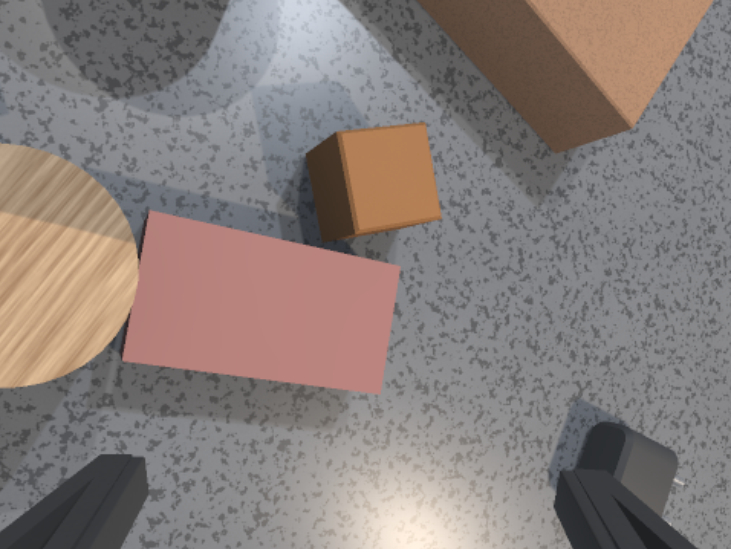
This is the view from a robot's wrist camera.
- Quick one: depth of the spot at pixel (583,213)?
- I'd say 26.5 cm.
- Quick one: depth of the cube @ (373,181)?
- I'd say 18.7 cm.
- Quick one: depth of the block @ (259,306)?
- I'd say 17.8 cm.
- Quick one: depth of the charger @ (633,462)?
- I'd say 24.1 cm.
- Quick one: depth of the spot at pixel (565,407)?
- I'd say 25.7 cm.
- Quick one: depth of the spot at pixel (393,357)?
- I'd say 22.4 cm.
